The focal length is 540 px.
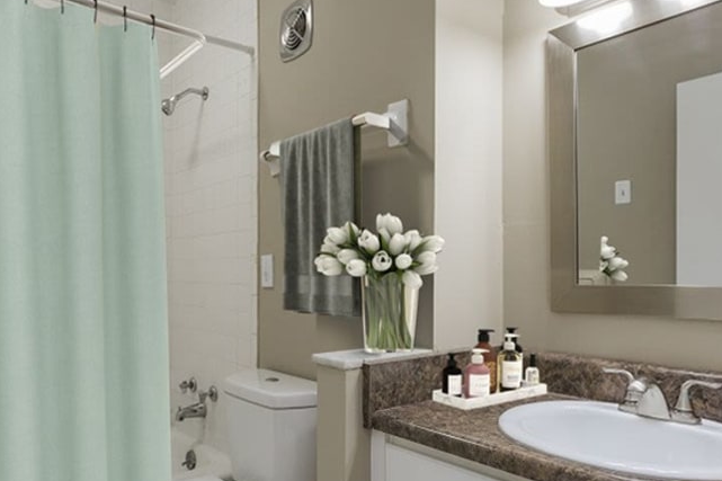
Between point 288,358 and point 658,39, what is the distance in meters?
1.48

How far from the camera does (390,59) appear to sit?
163 centimetres

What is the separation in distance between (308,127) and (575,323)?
42.7 inches

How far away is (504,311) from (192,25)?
210cm

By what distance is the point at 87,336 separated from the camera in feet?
5.12

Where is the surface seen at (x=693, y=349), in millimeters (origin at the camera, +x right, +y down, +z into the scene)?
(752, 252, 1290)

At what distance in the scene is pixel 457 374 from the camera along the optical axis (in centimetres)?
135

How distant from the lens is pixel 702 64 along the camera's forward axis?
1315mm

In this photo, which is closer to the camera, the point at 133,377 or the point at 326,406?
the point at 326,406

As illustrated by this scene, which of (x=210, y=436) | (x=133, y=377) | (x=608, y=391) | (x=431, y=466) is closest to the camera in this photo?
(x=431, y=466)

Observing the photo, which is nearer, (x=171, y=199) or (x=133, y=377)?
(x=133, y=377)

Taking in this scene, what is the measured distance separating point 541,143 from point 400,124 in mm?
400

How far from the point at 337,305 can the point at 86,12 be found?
119 centimetres

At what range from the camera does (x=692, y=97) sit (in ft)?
4.34

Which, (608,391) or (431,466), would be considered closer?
(431,466)

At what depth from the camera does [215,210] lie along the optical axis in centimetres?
243

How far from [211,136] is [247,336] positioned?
955mm

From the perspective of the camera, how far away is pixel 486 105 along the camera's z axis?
1632 mm

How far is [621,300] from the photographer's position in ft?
4.60

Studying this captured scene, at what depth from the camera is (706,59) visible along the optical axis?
4.29 feet

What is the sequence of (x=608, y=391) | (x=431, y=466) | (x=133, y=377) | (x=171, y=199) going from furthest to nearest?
(x=171, y=199) > (x=133, y=377) > (x=608, y=391) > (x=431, y=466)

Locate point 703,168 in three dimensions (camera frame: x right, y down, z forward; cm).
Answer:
(77, -16, 129)

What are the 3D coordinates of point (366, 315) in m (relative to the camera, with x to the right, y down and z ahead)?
(0.01, 0.20, 1.41)
